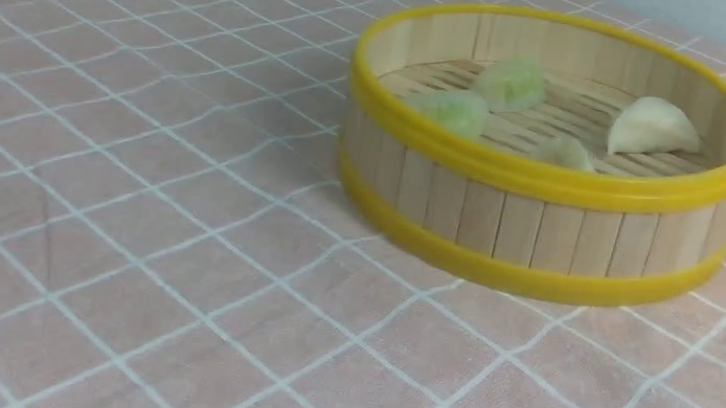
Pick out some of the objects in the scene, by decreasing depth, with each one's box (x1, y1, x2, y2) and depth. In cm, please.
1. green dumpling: [471, 56, 545, 113]; 56.7 cm
2. white dumpling: [608, 96, 701, 155]; 52.8 cm
3. green dumpling: [404, 90, 490, 139]; 49.7 cm
4. white dumpling: [530, 134, 594, 172]; 48.7 cm

